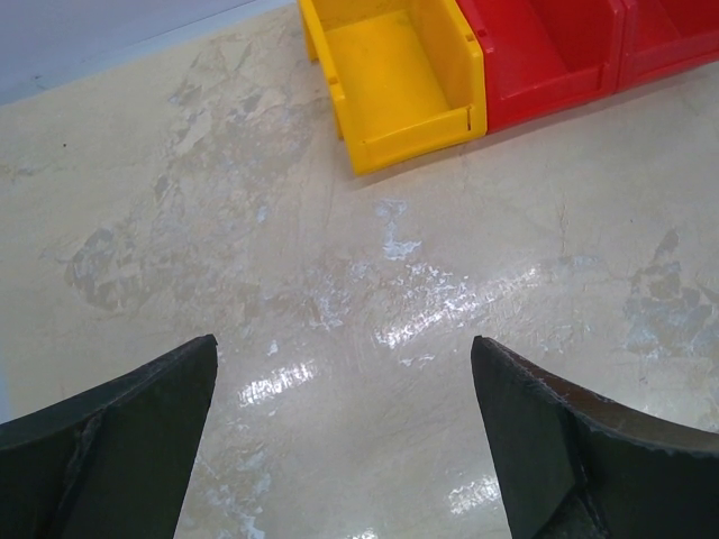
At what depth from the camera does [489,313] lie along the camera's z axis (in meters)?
0.366

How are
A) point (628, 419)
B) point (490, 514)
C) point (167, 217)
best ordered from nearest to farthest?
1. point (628, 419)
2. point (490, 514)
3. point (167, 217)

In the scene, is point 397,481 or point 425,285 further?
point 425,285

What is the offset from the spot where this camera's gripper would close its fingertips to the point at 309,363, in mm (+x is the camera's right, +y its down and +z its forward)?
(-39, 49, 211)

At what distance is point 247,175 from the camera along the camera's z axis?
400 millimetres

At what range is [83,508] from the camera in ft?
0.252

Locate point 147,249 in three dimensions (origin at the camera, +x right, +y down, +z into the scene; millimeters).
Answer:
(-193, -21, 385)

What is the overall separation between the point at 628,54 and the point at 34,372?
0.564m

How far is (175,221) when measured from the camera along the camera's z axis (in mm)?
390

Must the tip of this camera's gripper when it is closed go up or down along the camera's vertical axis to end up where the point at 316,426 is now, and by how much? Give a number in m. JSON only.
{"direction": "down", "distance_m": 0.097}

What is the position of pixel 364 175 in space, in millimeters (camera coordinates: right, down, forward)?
(-2, -88, 398)

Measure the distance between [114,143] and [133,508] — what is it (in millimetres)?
408

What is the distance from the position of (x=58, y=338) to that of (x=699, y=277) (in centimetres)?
54.8

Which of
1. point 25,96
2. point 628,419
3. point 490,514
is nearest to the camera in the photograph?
point 628,419

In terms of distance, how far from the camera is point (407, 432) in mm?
345

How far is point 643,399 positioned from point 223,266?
0.364 m

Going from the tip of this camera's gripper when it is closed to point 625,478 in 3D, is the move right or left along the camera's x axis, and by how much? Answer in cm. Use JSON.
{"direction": "right", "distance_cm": 4.6}

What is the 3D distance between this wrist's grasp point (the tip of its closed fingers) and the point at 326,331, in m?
0.219

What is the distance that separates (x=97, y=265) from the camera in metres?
0.382

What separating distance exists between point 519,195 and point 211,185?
27.8 cm

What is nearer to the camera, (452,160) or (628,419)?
(628,419)

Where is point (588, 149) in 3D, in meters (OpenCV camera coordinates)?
(0.204, -0.114, 0.400)

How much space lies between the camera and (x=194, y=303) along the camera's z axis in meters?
0.372

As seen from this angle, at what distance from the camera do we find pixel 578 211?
386 millimetres

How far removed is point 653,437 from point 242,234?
360 millimetres

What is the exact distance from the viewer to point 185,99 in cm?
42.0

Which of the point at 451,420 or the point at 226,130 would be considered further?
the point at 226,130
